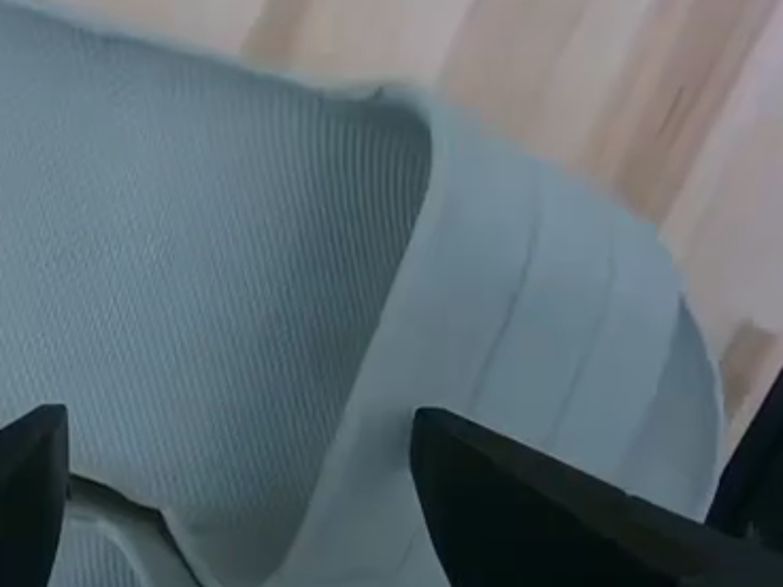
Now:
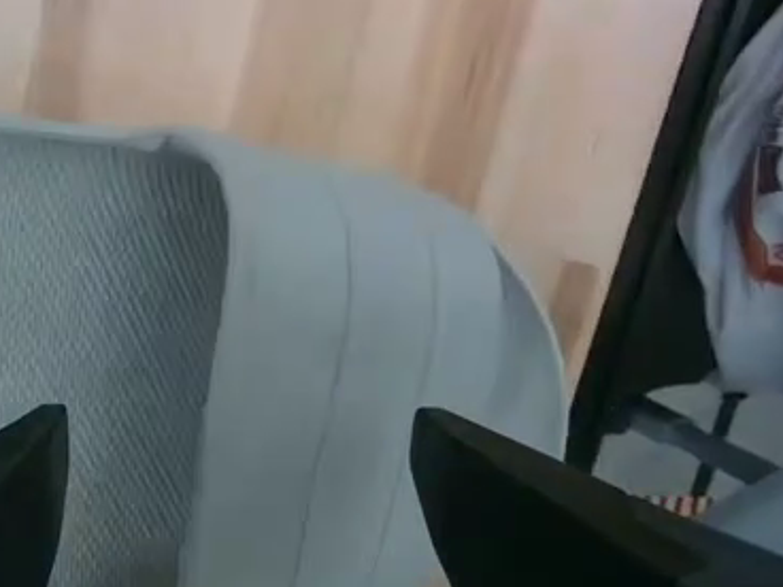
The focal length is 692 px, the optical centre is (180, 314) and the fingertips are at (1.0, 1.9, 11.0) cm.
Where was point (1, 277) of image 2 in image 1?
[203, 185]
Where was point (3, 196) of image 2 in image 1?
[218, 118]
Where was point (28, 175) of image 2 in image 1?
[246, 100]
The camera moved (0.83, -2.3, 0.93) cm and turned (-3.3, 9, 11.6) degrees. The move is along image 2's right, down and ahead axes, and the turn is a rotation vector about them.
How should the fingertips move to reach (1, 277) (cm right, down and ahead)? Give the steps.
Match in image 1: (203, 185)
Lens distortion: small
With the camera's turn undone = (203, 185) rotated by (3.3, -9, -11.6) degrees = (63, 151)
Disparity in y = 151 − 277 = -126 px
Pixels from centre = 151 − 314 = -163 px
Depth = (focal length × move down − pixels from centre × move ahead) ÷ disparity = (692 × (-2.3) − (-163) × 0.93) ÷ (-126) = (-1591.6 − (-151.59)) ÷ (-126) = -1440.01 ÷ (-126) = 11.4 cm
Right of the camera = (x − centre x) × depth ÷ focal length = (1 − 180) × 11.4 ÷ 692 = -2.9 cm
Down from the camera = (y − centre y) × depth ÷ focal length = (277 − 314) × 11.4 ÷ 692 = -0.6 cm
From the fingertips = (right, down, depth) − fingertips = (-2.9, -0.6, 11.4) − (1.0, 1.9, 11.0) = (-3.9, -2.5, 0.4) cm
Between the fingers? no
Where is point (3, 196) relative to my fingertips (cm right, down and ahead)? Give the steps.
Match in image 1: (218, 118)
Lens distortion: small
With the camera's turn undone = (218, 118) rotated by (3.3, -9, -11.6) degrees = (64, 80)
Disparity in y = 80 − 196 = -116 px
Pixels from centre = 80 − 314 = -234 px
Depth = (focal length × move down − pixels from centre × move ahead) ÷ disparity = (692 × (-2.3) − (-234) × 0.93) ÷ (-116) = (-1591.6 − (-217.62)) ÷ (-116) = -1373.98 ÷ (-116) = 11.8 cm
Right of the camera = (x − centre x) × depth ÷ focal length = (3 − 180) × 11.8 ÷ 692 = -3.0 cm
Down from the camera = (y − centre y) × depth ÷ focal length = (196 − 314) × 11.8 ÷ 692 = -2.0 cm
From the fingertips = (right, down, depth) − fingertips = (-3.0, -2.0, 11.8) − (1.0, 1.9, 11.0) = (-4.0, -3.9, 0.8) cm
Between the fingers? no
